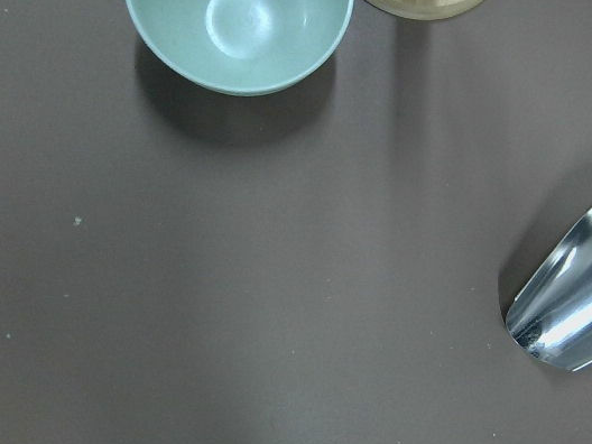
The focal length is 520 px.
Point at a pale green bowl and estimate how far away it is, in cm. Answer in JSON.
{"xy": [244, 24], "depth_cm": 35.2}
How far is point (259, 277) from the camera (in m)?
0.355
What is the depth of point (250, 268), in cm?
35.4
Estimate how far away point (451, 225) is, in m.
0.376
